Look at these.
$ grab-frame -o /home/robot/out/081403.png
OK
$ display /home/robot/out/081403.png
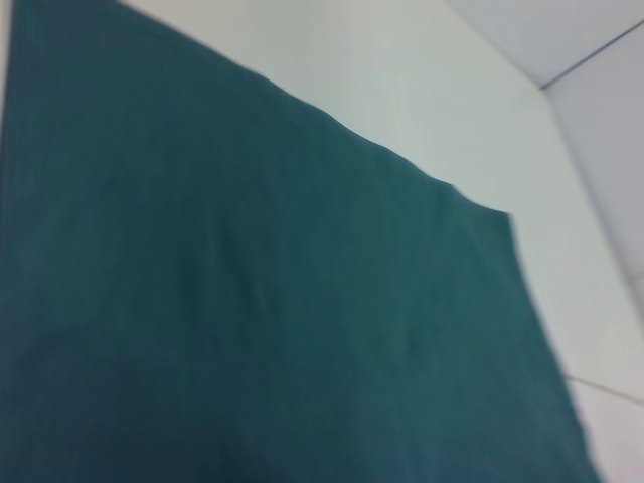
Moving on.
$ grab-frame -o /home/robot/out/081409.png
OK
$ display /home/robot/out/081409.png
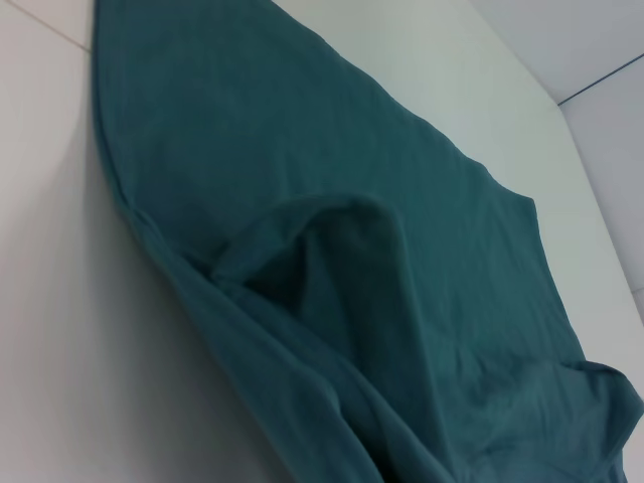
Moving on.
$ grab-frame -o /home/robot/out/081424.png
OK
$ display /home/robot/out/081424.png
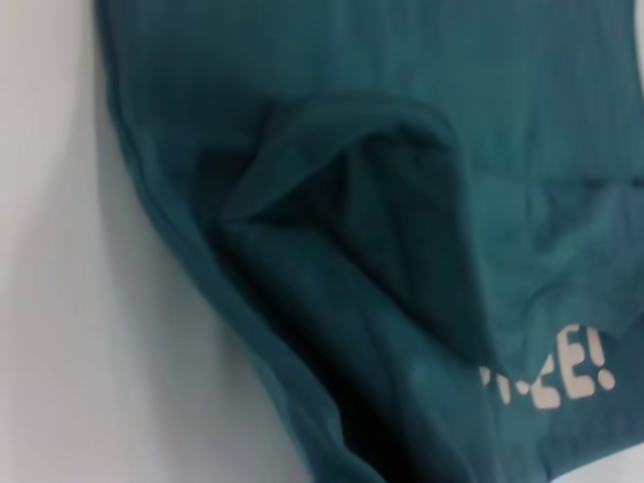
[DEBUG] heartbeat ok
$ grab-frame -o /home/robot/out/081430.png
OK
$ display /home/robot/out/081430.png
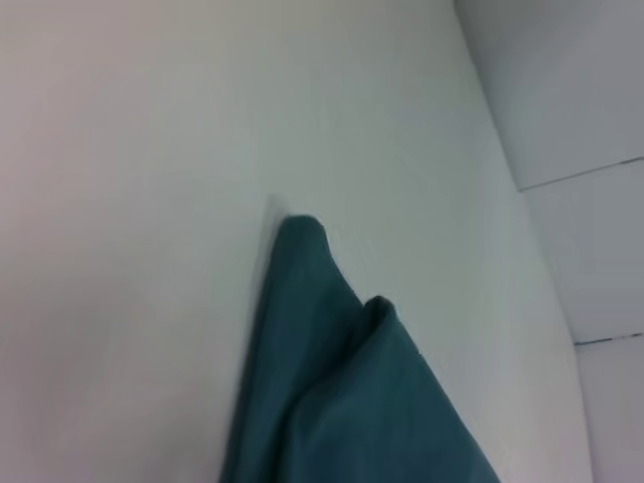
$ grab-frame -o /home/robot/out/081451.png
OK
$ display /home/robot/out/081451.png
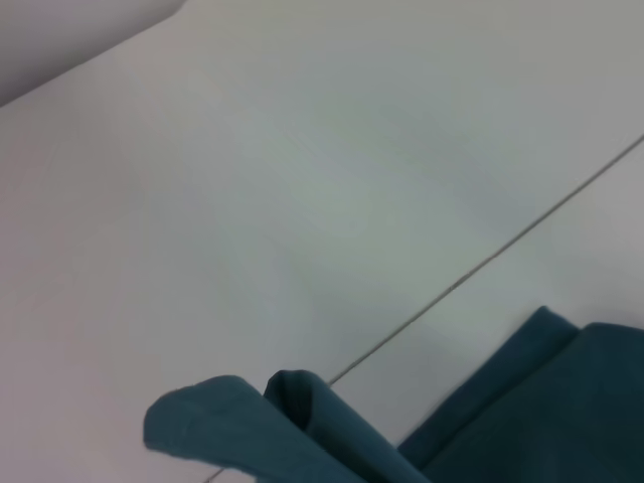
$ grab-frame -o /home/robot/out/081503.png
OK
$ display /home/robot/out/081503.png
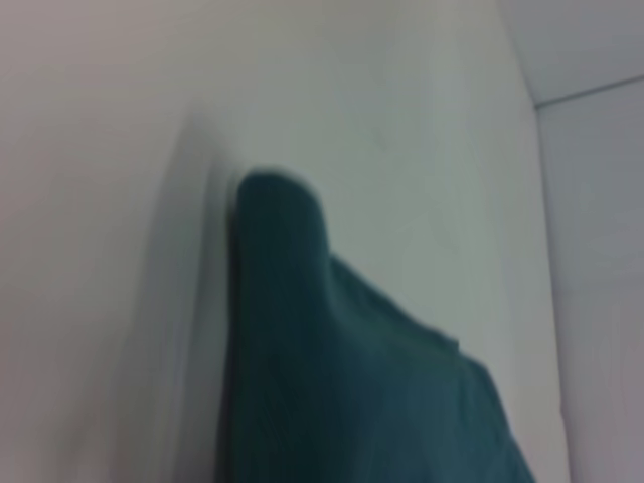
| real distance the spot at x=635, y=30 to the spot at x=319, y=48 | 828 millimeters |
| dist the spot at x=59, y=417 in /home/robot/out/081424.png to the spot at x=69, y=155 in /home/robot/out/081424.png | 75 millimeters |
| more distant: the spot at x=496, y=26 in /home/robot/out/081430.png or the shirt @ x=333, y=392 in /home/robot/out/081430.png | The spot at x=496, y=26 in /home/robot/out/081430.png |
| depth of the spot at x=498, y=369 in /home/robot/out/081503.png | 579 millimeters |
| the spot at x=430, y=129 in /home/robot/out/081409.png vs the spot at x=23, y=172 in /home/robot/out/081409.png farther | The spot at x=430, y=129 in /home/robot/out/081409.png |
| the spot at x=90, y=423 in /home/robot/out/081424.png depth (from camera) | 178 millimeters |
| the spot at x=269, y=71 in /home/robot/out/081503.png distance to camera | 301 millimeters |
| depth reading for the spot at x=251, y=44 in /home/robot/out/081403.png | 491 millimeters |
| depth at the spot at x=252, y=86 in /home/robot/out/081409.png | 376 millimeters |
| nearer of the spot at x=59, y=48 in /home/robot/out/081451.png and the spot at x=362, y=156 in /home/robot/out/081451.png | The spot at x=362, y=156 in /home/robot/out/081451.png |
